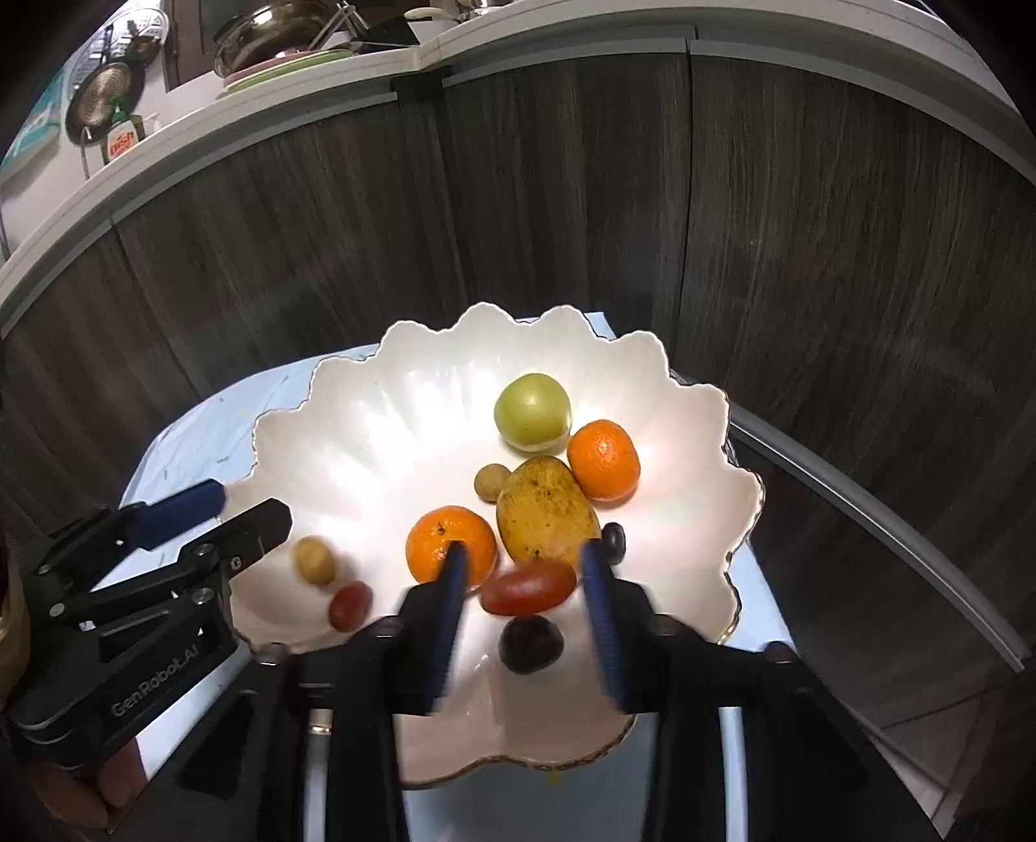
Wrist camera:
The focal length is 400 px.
the green fruit at [534, 410] how wide
In m, please.
Answer:
0.047 m
Let me know the depth of the red oval fruit at [347, 612]. In m, please.
Answer:
0.181 m
Let me know the depth of the white bowl at [390, 436]. In m, please.
Answer:
0.277 m
nearer the camera? the dark purple round fruit at [530, 641] or the green fruit at [534, 410]
Answer:
the dark purple round fruit
